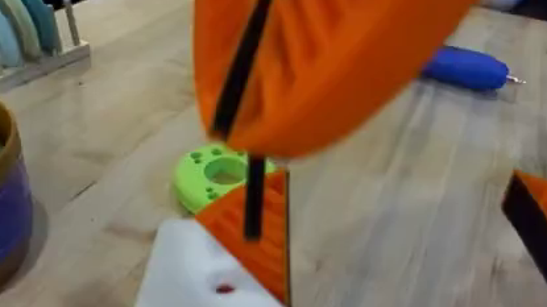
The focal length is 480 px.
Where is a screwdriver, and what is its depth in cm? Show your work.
Pixel: (461, 66)
Endpoints: (470, 89), (479, 53)
Size in pixels = √((479 − 470)² + (89 − 53)²) = 37 px
Actual size ≈ 4.6 cm
Distance = focal length × actual size / size in pixels = 480 × 4.6 / 37 = 59.7 cm
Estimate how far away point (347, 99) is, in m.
0.111
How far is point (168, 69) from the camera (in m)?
0.602
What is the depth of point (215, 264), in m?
0.138
